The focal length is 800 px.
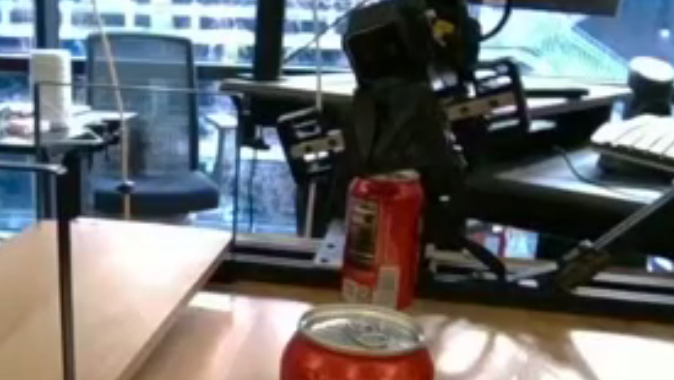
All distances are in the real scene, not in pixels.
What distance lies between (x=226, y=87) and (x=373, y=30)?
0.697 meters

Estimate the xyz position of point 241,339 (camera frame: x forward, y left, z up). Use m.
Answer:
(0.619, 0.077, -0.119)

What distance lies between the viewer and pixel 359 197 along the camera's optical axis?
68.0 centimetres

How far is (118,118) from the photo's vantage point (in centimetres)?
253.6

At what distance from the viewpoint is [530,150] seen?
1213 mm

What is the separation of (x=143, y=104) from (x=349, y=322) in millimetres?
3103

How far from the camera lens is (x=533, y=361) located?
24.79 inches

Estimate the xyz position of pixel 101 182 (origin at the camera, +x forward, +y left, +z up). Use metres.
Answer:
(2.886, 0.878, 0.029)

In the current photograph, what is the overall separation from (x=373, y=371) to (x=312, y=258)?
50.7 centimetres

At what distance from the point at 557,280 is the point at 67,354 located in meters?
0.511

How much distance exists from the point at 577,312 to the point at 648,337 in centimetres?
6.5

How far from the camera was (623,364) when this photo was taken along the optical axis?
64.1 centimetres

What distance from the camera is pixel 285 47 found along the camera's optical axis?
4.382 ft

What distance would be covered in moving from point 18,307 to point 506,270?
0.455 metres

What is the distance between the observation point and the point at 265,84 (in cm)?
124.6

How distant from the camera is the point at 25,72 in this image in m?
3.518

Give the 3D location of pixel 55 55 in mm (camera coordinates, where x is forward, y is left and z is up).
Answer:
(2229, 805, 384)

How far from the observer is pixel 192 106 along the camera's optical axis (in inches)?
133.01
